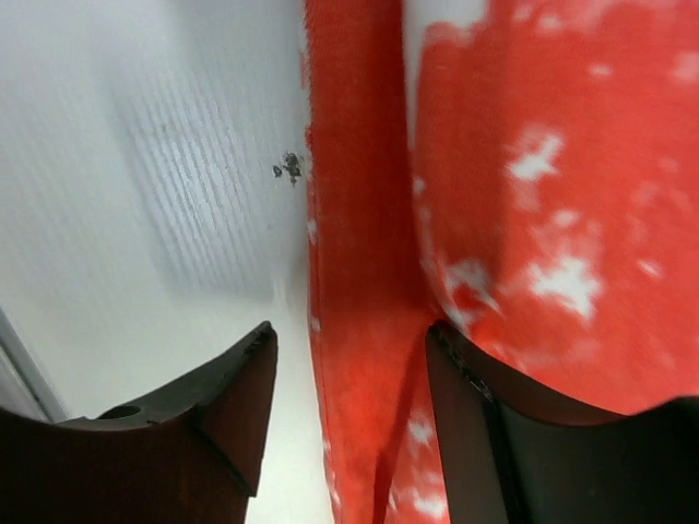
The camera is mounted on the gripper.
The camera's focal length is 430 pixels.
If I'm looking through this camera, how far away is the surface at (80,27)?
Close to 11.6 cm.
Which one is farther, camera-wise: the surface at (208,399) or the surface at (22,257)?
Looks like the surface at (22,257).
Compare the depth of the surface at (285,114) and the surface at (161,443); which is closer to the camera?
I'd say the surface at (161,443).
